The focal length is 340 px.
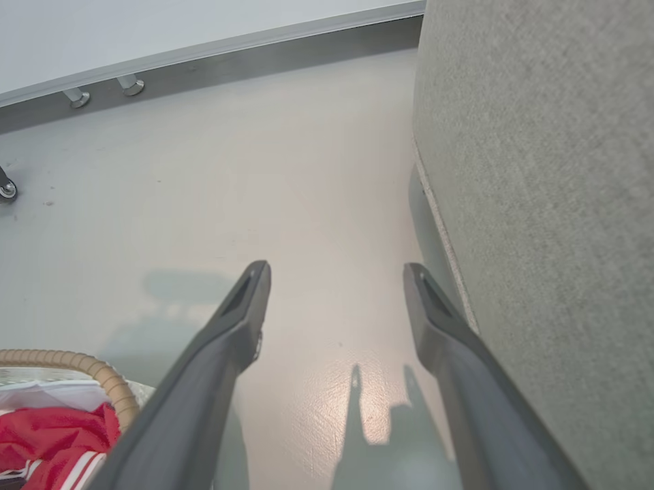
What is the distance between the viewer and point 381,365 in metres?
0.328

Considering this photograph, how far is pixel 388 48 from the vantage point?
0.530 metres

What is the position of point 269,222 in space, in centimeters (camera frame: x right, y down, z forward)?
(-7.1, -2.7, 41.6)

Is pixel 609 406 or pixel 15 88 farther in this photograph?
pixel 15 88

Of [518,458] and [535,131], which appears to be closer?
[518,458]

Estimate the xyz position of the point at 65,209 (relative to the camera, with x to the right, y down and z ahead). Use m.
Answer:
(-0.377, -0.051, 0.471)

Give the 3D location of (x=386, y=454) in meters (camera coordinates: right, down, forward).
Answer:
(0.053, 0.185, 0.295)

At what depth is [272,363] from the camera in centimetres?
34.1

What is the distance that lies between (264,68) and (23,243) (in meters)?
0.447

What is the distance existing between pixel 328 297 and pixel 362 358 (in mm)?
72

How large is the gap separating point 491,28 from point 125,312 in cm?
43.0

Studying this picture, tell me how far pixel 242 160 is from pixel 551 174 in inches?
16.22

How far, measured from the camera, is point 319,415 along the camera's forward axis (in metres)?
0.315

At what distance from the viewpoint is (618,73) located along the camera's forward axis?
0.293ft

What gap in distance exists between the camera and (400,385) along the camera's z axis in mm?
318

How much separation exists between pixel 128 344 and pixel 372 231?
0.304 meters

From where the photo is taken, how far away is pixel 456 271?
23.2 centimetres

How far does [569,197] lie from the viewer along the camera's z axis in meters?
0.109

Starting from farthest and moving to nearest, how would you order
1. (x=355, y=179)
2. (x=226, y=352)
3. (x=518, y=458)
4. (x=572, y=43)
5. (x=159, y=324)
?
(x=355, y=179)
(x=159, y=324)
(x=572, y=43)
(x=226, y=352)
(x=518, y=458)

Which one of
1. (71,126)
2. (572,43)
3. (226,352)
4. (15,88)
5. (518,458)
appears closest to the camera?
(518,458)

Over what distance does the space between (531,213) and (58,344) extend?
0.484 metres

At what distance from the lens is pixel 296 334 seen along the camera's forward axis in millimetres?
351

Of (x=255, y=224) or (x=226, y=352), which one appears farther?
(x=255, y=224)
